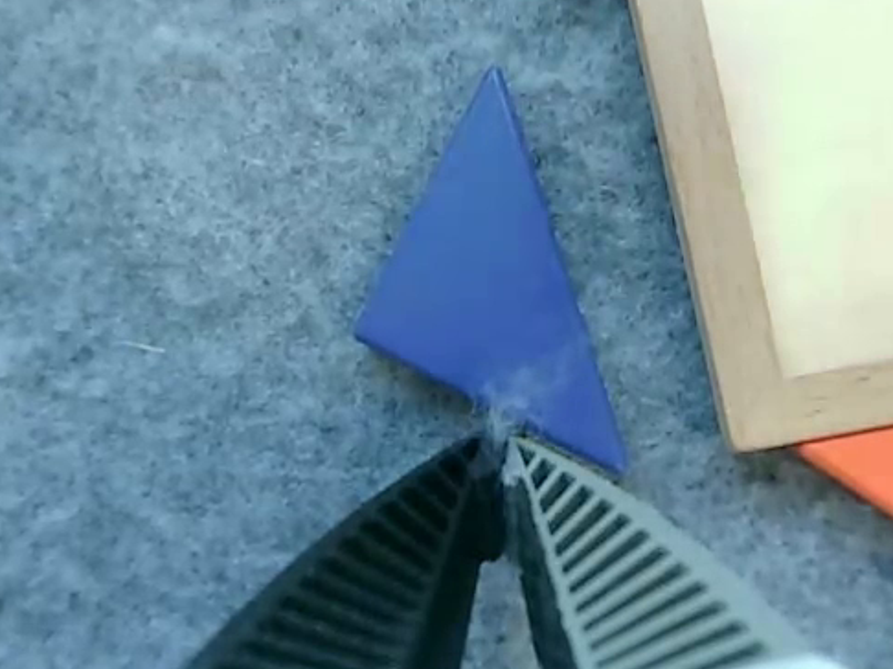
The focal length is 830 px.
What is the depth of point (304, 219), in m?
0.133
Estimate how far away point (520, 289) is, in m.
0.121
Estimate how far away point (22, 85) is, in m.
0.138
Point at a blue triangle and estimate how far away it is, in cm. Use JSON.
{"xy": [471, 302], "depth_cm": 12.2}
